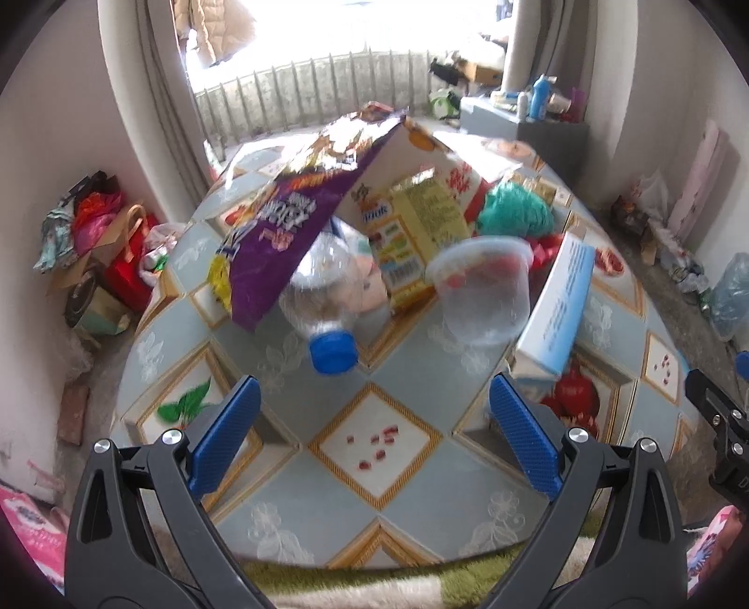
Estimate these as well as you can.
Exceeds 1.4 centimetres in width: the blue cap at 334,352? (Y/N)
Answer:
Y.
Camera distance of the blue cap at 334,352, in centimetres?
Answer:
About 17.5 centimetres.
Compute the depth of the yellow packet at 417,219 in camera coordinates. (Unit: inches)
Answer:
About 9.3 inches.
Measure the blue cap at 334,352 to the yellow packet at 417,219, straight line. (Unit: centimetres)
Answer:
About 13.1 centimetres.
